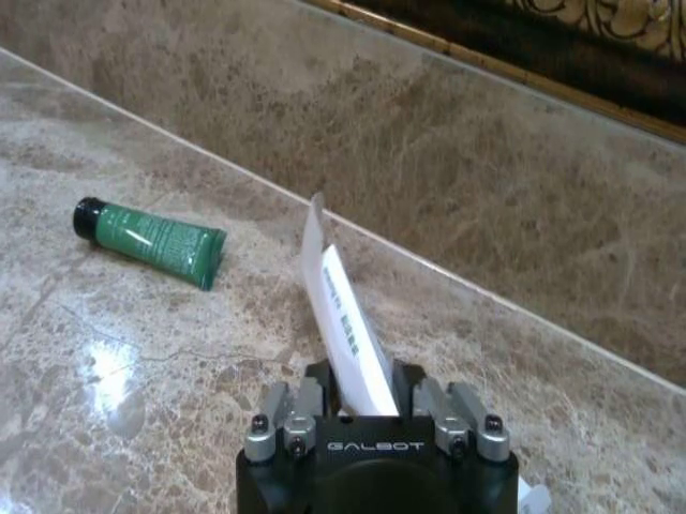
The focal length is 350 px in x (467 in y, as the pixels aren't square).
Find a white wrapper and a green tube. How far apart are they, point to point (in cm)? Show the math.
White wrapper: pixel (341, 321), depth: about 19.1 cm
Green tube: pixel (150, 238), depth: about 24.7 cm
Difference in the image plane: about 14.1 cm
Depth difference = 24.7 - 19.1 = 5.6 cm
Total distance = sqrt(difference in the image plane^2 + depth difference^2) = sqrt(14.1^2 + 5.6^2) = 15.2 cm
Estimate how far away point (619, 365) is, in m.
0.268
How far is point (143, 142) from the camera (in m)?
0.340
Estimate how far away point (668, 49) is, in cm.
17.4
